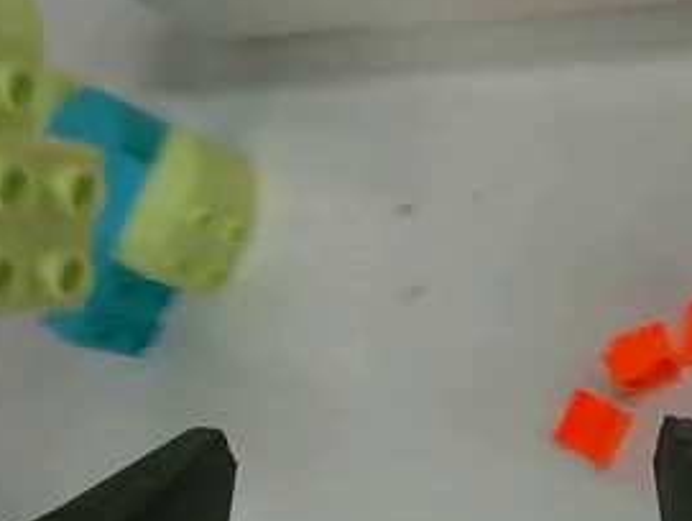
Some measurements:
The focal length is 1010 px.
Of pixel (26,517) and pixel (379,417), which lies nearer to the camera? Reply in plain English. Pixel (379,417) is closer.
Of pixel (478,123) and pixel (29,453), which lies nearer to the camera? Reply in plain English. Pixel (478,123) is closer.
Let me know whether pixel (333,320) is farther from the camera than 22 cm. Yes
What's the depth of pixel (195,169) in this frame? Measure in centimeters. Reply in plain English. About 32.6 cm.
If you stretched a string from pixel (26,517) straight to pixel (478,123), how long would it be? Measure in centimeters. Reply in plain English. Best guess: 21.6 cm.
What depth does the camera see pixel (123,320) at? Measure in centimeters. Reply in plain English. The depth is 34.7 cm.
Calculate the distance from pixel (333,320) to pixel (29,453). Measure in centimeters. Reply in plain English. Looks like 13.7 cm.
